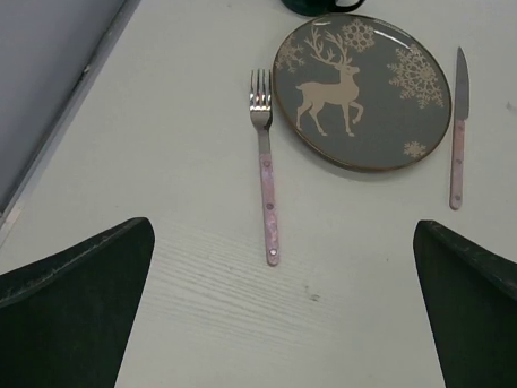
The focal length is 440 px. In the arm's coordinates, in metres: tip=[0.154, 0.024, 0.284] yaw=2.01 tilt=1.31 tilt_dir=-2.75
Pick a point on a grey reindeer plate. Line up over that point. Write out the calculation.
Grey reindeer plate: at (363, 93)
Where the gripper would land: (238, 321)
Gap right in the image ≈ 0.130 m
Gap up in the image ≈ 0.259 m
Image right, in the arm's axes = (cos(yaw), sin(yaw)) = (cos(2.01), sin(2.01)) = (-0.425, 0.905)
Image up, in the arm's axes = (-sin(yaw), cos(yaw)) = (-0.905, -0.425)
Move = gap right × image right + gap up × image up = 0.130 × (-0.425, 0.905) + 0.259 × (-0.905, -0.425) = (-0.290, 0.008) m
Goal = tip + move = (0.154, 0.024) + (-0.290, 0.008) = (-0.136, 0.032) m
Length of the move = √((-0.290)² + 0.008²) = 0.290 m
Lined up already (within 0.02 m)? 0.290 ≥ 0.02, so no
